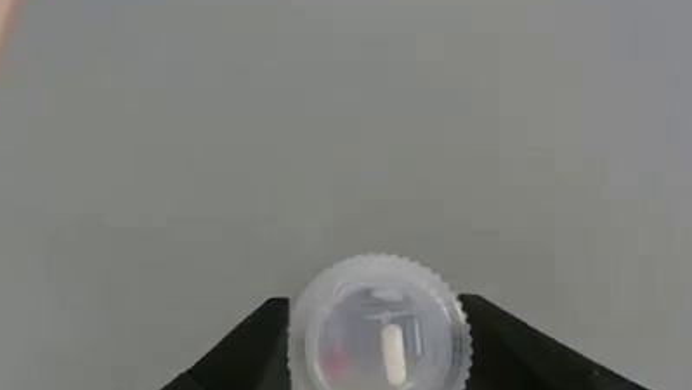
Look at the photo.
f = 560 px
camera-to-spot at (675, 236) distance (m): 0.154
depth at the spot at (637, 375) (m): 0.146
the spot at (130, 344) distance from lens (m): 0.155
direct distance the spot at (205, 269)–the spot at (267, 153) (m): 0.038
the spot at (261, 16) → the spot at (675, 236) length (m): 0.135
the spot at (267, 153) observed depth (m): 0.166
